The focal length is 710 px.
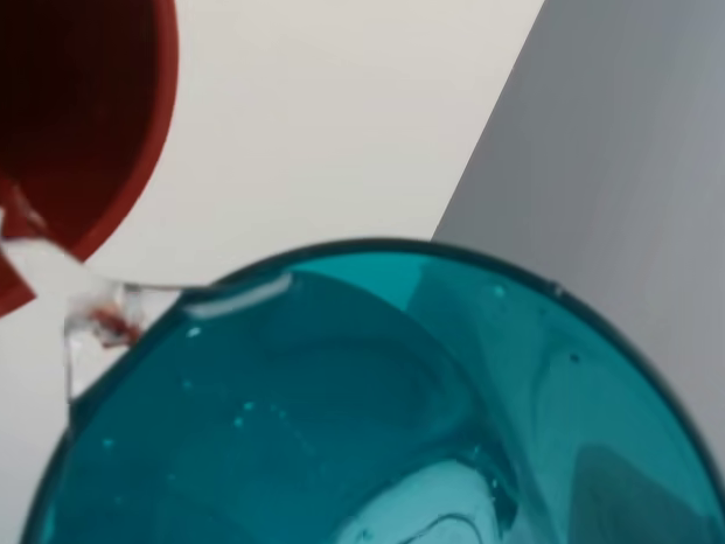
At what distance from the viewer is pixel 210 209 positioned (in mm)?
236

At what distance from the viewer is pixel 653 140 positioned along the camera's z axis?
38.8 centimetres

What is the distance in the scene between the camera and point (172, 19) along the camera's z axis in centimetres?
11.0

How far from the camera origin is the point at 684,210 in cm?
38.4

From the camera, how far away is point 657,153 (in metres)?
0.387

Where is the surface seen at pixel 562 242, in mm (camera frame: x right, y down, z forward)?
(115, -17, 412)

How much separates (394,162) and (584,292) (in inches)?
7.11

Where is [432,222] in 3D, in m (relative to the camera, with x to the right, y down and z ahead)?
(0.031, -0.022, 0.318)

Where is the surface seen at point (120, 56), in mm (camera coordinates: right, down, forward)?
(-40, -36, 119)

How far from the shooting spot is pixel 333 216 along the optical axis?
275 millimetres

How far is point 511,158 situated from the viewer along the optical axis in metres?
0.403

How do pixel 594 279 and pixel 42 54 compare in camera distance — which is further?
pixel 594 279

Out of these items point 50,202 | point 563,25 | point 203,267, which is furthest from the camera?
point 563,25

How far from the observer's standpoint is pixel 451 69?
28.3 centimetres

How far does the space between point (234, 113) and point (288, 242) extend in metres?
0.057

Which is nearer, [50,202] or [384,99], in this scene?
[50,202]

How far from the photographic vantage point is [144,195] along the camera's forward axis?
0.715 feet

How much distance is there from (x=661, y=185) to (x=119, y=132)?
1.105 ft

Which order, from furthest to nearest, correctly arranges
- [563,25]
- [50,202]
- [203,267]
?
[563,25], [203,267], [50,202]

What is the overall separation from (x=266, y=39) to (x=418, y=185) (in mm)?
102

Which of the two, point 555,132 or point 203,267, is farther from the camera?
point 555,132

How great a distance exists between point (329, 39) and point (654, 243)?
0.784 feet

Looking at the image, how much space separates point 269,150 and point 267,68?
0.090 feet
